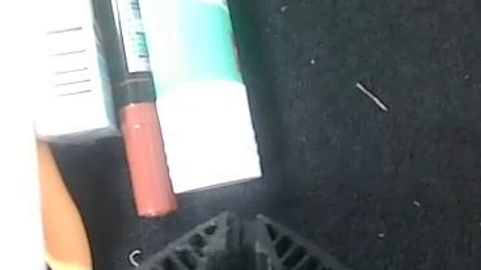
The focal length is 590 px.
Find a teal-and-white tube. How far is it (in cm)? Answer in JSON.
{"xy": [202, 92], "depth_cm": 12.5}
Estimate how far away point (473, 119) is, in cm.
14.0
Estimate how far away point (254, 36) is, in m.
0.144
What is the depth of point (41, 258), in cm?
12.5
